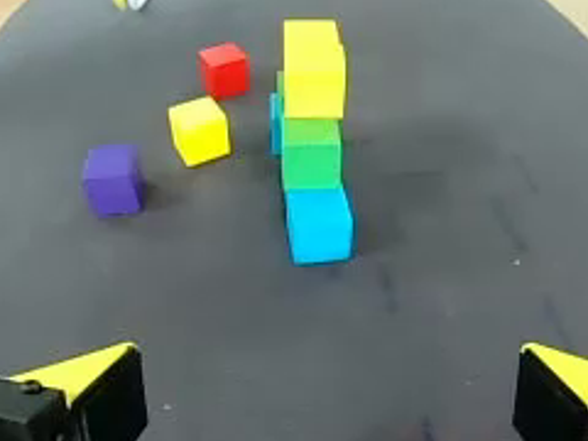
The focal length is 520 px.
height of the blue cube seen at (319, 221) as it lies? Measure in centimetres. 3.1 centimeters
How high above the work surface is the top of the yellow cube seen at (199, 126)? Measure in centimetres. 2.9 centimeters
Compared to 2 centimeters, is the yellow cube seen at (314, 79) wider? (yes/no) yes
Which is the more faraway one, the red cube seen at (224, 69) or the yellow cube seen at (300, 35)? the red cube
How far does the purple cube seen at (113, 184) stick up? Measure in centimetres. 3.1 centimeters
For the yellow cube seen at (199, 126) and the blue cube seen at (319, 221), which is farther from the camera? the yellow cube
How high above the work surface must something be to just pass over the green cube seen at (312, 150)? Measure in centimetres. 5.9 centimeters
